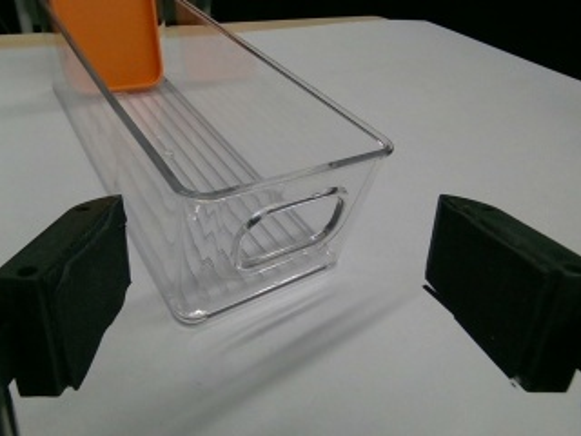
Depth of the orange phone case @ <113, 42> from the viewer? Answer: 29.1 centimeters.
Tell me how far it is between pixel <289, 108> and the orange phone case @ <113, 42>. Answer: 16.9 centimeters.
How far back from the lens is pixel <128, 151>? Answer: 15.4 centimeters.
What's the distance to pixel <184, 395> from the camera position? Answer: 14.6 centimeters.
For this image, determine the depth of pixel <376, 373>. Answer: 17.2 centimeters.
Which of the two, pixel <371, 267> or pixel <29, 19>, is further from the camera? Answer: Pixel <29, 19>.
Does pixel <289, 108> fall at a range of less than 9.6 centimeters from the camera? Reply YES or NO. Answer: NO.
